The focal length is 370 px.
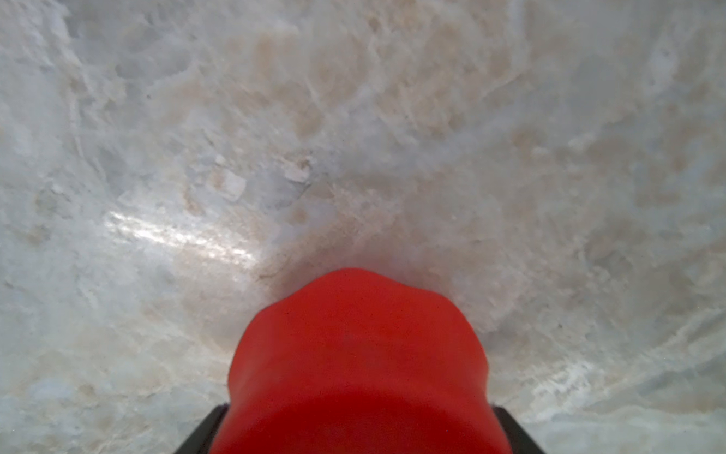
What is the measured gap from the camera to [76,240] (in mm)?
97

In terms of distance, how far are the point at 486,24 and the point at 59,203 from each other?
0.362ft

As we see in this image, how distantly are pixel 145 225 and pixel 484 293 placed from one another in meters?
0.09

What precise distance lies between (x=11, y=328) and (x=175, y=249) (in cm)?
5.8

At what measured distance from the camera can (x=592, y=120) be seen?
8.5 cm

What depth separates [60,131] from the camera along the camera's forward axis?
86 mm

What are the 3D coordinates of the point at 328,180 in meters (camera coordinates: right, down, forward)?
(-0.009, -0.011, 0.091)

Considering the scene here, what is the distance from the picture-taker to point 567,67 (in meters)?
0.08

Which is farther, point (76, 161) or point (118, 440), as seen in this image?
point (118, 440)

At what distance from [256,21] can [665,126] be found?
97mm

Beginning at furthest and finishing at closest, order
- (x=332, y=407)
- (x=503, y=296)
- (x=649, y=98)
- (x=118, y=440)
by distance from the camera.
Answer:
(x=118, y=440) > (x=503, y=296) > (x=649, y=98) > (x=332, y=407)

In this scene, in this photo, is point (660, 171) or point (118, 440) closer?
point (660, 171)

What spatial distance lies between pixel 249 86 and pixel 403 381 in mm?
66

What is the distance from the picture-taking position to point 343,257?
99 mm

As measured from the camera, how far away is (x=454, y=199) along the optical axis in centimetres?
9.3

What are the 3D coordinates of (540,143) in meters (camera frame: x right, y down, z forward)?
(0.043, -0.019, 0.087)

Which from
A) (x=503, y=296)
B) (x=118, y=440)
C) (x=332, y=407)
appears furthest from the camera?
(x=118, y=440)

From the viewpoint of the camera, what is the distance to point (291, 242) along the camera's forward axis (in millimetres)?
98

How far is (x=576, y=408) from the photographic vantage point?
121mm

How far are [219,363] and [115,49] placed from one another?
0.08 m

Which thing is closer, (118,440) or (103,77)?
(103,77)

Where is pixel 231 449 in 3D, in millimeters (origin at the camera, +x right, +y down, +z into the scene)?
(-23, 37, 66)

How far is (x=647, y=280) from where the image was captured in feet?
0.34
